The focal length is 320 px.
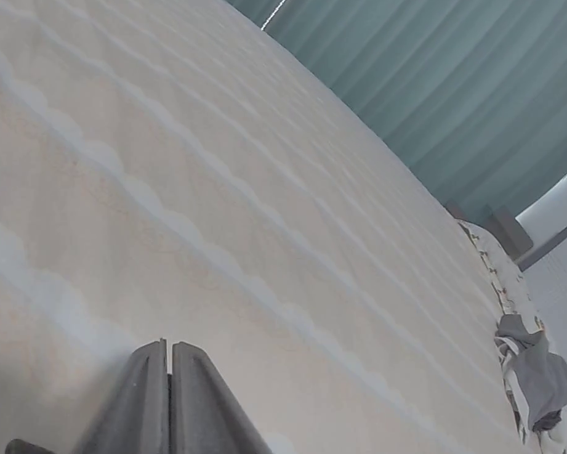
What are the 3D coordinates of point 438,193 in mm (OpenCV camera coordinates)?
(839, -160, 1743)

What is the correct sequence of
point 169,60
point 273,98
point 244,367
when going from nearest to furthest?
point 244,367 → point 169,60 → point 273,98

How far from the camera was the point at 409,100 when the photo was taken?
1.454 metres

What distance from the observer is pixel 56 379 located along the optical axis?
0.262 ft

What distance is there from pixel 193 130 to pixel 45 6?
0.181m

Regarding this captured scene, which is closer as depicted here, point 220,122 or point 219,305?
point 219,305

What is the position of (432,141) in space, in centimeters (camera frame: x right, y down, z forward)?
(74.8, -38.8, 156.8)

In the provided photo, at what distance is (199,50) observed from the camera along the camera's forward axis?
14.98 inches

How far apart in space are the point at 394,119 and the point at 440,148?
0.962ft

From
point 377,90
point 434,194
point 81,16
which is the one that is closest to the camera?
point 81,16

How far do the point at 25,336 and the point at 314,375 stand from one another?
150 mm

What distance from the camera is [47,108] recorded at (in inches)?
5.17

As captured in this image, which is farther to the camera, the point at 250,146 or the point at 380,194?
the point at 380,194

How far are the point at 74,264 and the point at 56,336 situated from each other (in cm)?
3.0

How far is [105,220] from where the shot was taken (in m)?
0.127

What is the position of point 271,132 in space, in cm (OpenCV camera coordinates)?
(-1.1, -10.6, 36.1)

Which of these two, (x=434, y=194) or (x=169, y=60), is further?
(x=434, y=194)

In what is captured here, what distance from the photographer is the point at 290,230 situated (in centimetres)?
25.4

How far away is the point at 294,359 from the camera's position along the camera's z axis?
176 millimetres

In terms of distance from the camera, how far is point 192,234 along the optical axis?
16.8 centimetres

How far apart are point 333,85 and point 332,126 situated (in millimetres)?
901

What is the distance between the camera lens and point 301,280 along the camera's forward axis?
226mm

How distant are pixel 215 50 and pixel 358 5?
3.712ft
